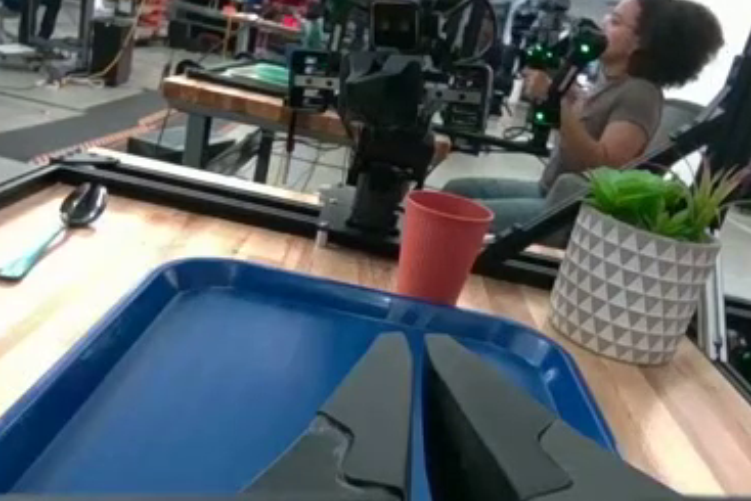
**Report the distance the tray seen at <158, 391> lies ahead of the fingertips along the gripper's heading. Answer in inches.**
That'd be 10.4 in.

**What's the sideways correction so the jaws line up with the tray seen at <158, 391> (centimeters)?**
Looks like 14.4 cm left.

